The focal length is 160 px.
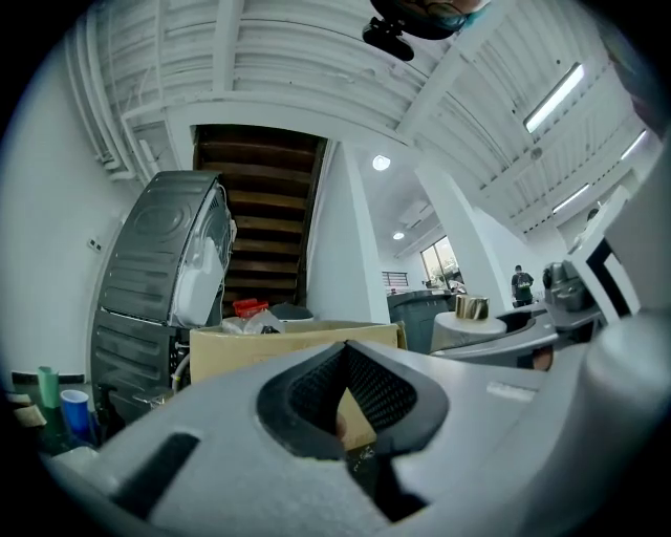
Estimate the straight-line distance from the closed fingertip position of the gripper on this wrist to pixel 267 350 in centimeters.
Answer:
25.9

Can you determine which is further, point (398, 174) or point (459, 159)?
point (398, 174)

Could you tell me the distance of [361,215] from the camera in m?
0.856

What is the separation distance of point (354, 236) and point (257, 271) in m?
1.466

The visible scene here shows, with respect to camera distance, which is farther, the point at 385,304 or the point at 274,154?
the point at 274,154

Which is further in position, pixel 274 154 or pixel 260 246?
pixel 260 246

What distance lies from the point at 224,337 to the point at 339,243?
2.914 feet

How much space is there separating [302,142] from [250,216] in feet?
3.085

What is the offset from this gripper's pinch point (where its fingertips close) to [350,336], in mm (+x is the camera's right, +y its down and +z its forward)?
(16, 110, 244)

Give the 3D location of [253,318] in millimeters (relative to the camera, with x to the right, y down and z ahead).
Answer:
(-304, 181, 498)

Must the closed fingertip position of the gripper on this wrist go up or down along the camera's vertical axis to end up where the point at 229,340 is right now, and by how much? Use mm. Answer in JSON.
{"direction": "down", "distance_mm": 94}

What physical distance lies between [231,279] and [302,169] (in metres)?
1.571

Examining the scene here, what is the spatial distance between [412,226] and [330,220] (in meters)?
5.639

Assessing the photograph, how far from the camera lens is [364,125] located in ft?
3.448

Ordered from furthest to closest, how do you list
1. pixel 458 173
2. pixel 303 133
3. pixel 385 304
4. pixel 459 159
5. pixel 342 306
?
pixel 458 173, pixel 459 159, pixel 303 133, pixel 342 306, pixel 385 304

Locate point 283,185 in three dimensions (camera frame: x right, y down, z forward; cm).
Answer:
(-56.6, -81.1, 142.9)

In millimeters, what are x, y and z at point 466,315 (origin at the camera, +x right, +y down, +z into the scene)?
(106, 41, 111)

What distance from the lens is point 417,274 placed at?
6.411 meters

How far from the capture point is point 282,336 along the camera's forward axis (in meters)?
0.303

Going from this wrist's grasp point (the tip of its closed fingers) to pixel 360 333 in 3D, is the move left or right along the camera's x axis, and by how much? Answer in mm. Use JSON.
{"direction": "right", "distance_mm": 39}

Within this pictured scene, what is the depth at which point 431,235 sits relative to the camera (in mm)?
5845

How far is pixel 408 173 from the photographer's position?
3900 millimetres

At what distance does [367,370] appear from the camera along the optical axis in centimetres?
8.3

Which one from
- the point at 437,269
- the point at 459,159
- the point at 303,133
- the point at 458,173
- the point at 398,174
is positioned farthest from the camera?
the point at 437,269

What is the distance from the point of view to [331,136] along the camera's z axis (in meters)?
1.132

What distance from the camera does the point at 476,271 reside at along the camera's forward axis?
35.32 inches
